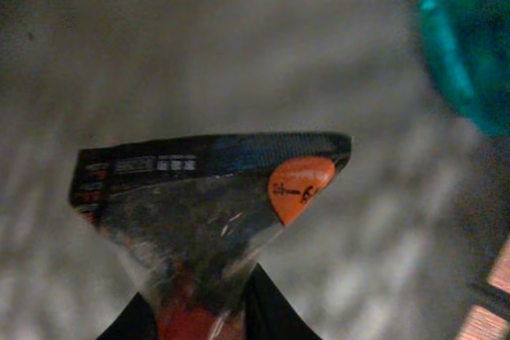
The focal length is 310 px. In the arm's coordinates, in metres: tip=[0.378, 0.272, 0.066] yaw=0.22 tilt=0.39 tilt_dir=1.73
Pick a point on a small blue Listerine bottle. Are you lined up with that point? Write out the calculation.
Small blue Listerine bottle: pixel (466, 25)
Going straight down, the gripper lands at: (206, 238)
Offset right in the picture ≈ 0.096 m
Offset up in the picture ≈ 0.087 m
Picture right, in the arm's axes = (cos(yaw), sin(yaw)) = (cos(0.22), sin(0.22)) = (0.976, 0.218)
Picture up, in the arm's axes = (-sin(yaw), cos(yaw)) = (-0.218, 0.976)
Move = offset right × picture right + offset up × picture up = 0.096 × (0.976, 0.218) + 0.087 × (-0.218, 0.976) = (0.075, 0.106) m
New position = tip + move = (0.378, 0.272) + (0.075, 0.106) = (0.453, 0.378) m
Length of the move = √(0.075² + 0.106²) = 0.130 m
Lined up (within 0.02 m)? 0.130 ≥ 0.02, so no
